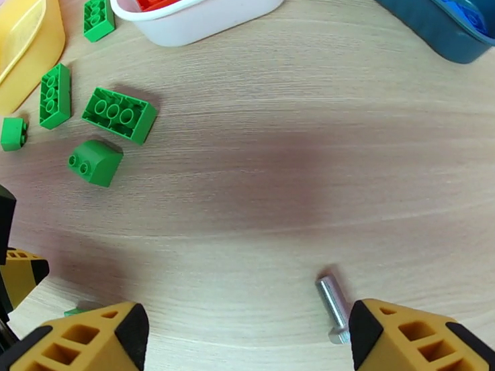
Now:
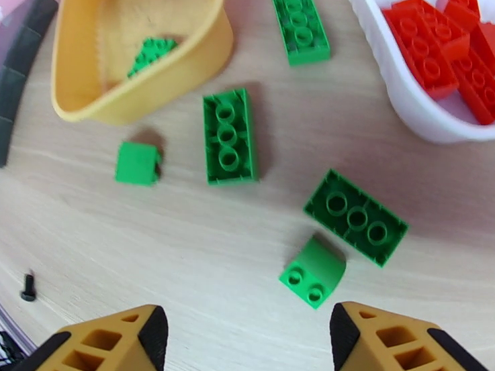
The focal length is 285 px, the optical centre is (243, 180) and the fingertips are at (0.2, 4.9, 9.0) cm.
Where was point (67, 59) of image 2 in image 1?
out of view
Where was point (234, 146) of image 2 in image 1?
[53, 98]
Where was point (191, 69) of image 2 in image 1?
[34, 62]
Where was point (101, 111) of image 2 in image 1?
out of view
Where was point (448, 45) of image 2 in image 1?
out of view
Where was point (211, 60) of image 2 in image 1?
[46, 54]
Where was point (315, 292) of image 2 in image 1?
[83, 166]
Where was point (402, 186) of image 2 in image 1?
[158, 86]
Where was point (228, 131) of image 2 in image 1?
[51, 91]
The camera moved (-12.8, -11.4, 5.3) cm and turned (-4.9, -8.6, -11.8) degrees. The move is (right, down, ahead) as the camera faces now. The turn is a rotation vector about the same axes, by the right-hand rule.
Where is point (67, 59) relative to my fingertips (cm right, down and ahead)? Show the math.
Same point in image 1: out of view, so can't triangulate
Depth ~ 20.9 cm
Right of the camera ~ -16.8 cm
Down from the camera ~ -11.5 cm
Offset = (right, down, depth) - fingertips = (-16.8, -11.5, 20.9) - (0.2, 4.9, 9.0) = (-17.0, -16.4, 11.9) cm
Between the fingers? no
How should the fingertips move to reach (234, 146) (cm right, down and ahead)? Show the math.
Same point in image 1: (53, 98)
Lens distortion: too large to triangulate
Depth ~ 18.7 cm
Right of the camera = (x - centre x) * depth / focal length = (234 - 243) * 18.7 / 285 = -0.6 cm
Down from the camera = (y - centre y) * depth / focal length = (146 - 180) * 18.7 / 285 = -2.2 cm
Offset = (right, down, depth) - fingertips = (-0.6, -2.2, 18.7) - (0.2, 4.9, 9.0) = (-0.8, -7.1, 9.7) cm
Between the fingers? no
